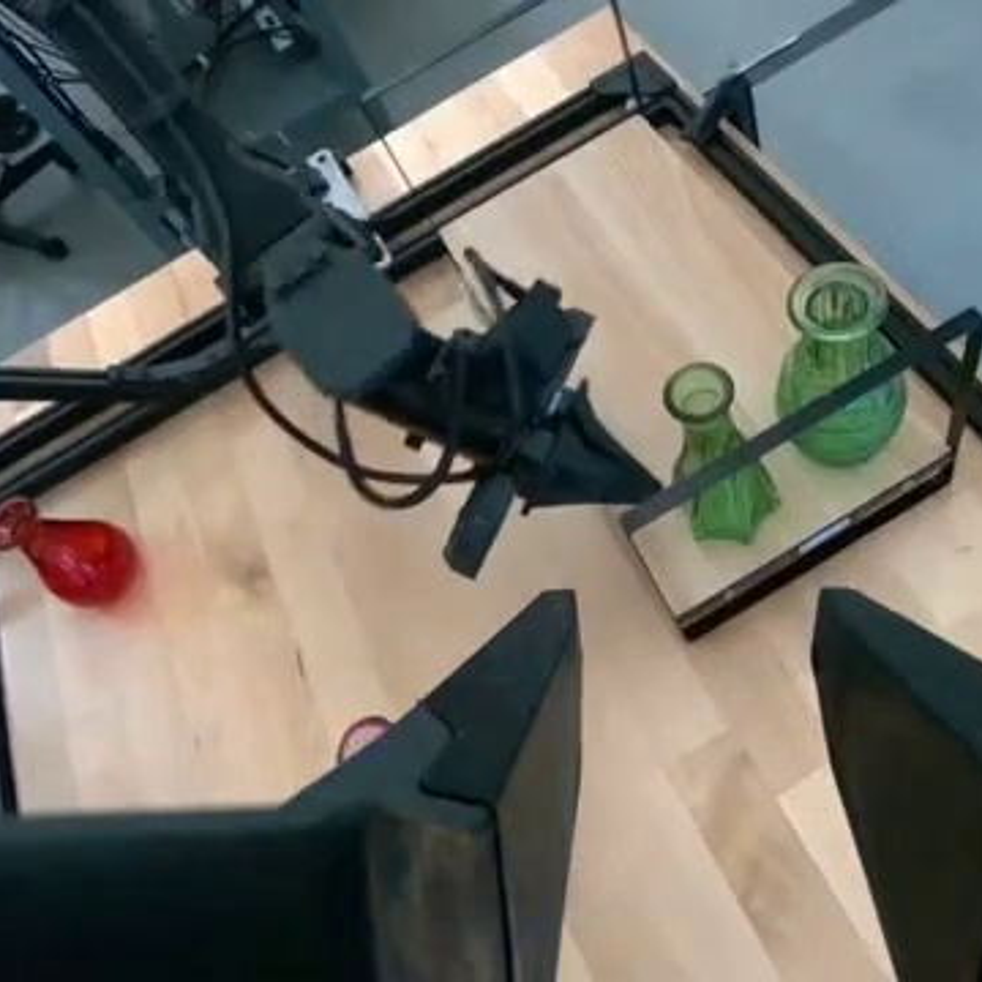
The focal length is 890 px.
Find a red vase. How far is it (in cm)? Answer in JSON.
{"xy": [80, 555], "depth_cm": 66.8}
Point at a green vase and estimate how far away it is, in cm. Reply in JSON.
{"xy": [838, 301], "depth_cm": 45.7}
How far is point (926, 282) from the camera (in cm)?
168.1
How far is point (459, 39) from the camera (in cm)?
243.0
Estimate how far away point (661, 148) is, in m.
0.732
